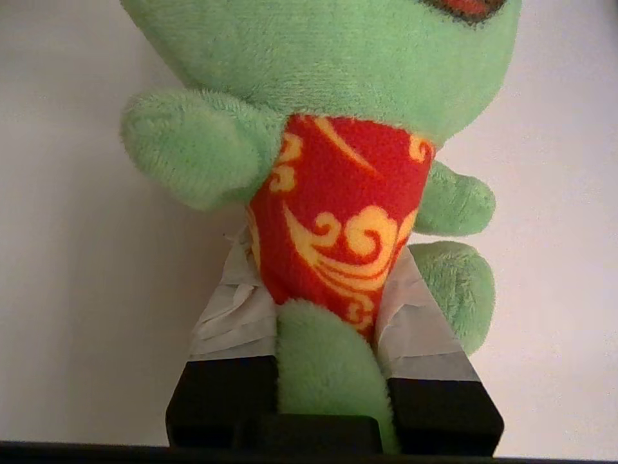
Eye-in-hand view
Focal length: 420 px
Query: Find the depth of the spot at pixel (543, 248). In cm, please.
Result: Somewhere near 23 cm.
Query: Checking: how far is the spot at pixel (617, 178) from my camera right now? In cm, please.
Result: Looks like 29 cm.
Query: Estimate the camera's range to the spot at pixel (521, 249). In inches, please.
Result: About 9 in.
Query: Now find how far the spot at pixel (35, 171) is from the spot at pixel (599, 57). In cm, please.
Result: I get 42 cm.
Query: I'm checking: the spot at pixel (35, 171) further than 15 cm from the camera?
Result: yep
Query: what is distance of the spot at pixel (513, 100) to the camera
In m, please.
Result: 0.29 m.
